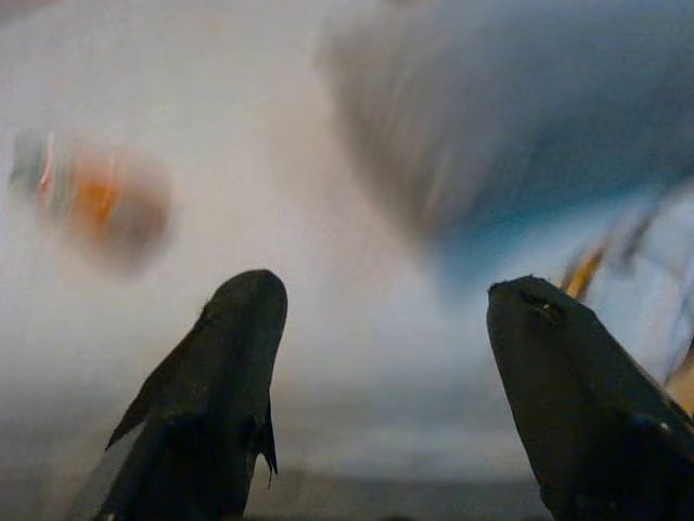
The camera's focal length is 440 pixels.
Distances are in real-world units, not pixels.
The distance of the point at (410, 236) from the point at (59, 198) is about 10.4 in.
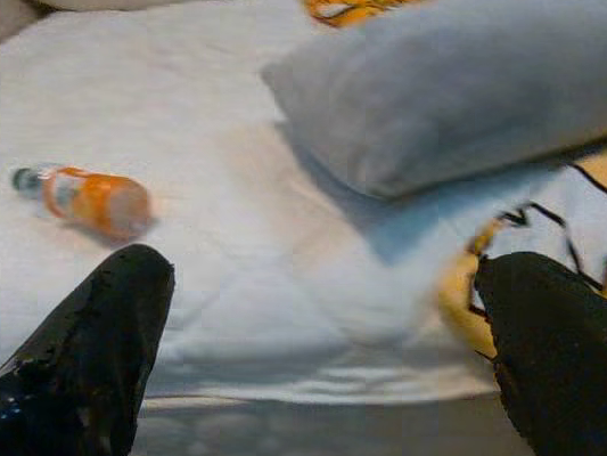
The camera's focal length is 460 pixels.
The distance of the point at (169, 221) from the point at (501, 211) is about 12.1 in.
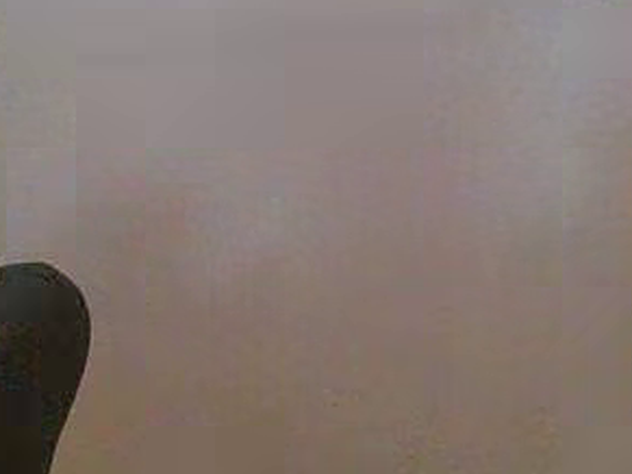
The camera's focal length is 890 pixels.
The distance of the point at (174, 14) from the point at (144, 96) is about 1.9 in.
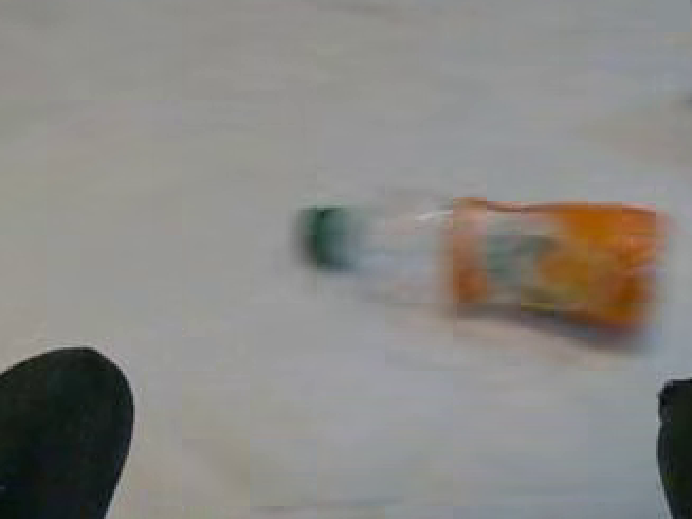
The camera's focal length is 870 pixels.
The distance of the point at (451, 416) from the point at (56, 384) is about 12.6 in.
